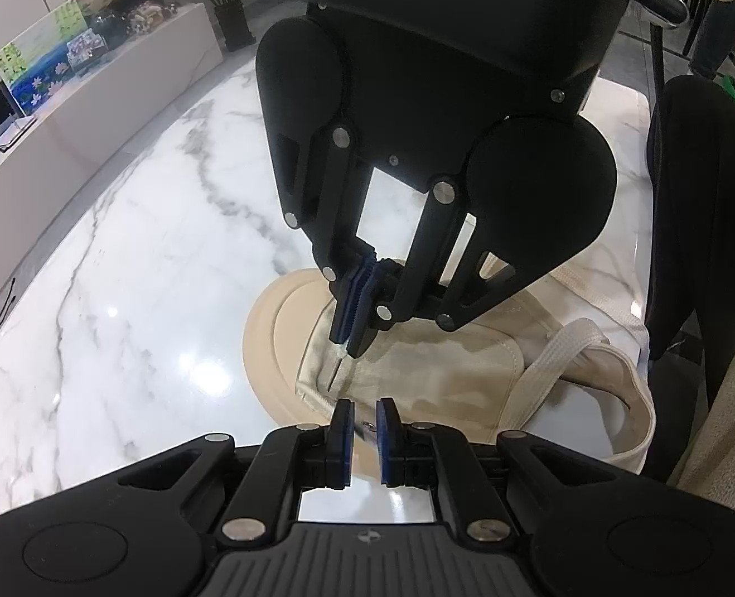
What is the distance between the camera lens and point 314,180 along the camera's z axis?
0.500ft

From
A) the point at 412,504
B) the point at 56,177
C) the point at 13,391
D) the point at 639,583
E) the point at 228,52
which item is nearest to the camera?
the point at 639,583

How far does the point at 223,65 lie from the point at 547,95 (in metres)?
1.773

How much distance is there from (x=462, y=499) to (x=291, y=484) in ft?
0.118

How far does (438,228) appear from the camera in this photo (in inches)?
4.98

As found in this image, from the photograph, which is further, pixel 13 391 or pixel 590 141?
pixel 13 391

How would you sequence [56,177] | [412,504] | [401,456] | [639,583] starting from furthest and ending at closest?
[56,177] > [412,504] > [401,456] > [639,583]

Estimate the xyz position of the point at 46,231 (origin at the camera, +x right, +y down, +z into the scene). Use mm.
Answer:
(-1065, -229, 1067)

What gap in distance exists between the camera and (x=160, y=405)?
0.273 metres

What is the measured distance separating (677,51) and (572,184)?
231.9 centimetres

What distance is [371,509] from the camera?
22.2 centimetres

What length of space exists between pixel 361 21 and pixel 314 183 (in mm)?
66

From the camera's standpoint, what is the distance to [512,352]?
20.5 cm

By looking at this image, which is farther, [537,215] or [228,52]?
[228,52]

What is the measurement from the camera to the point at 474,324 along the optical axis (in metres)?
0.215

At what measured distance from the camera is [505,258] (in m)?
0.117

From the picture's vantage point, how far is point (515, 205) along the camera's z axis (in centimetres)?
10.6

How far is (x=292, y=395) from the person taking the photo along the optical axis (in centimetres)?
21.2

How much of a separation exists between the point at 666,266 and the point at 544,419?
8.85 inches

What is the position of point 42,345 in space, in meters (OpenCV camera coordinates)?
(-0.322, 0.044, 0.319)

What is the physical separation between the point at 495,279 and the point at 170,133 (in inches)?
19.82

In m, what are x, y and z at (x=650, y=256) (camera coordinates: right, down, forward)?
(0.238, -0.037, 0.291)

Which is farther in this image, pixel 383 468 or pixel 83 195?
pixel 83 195
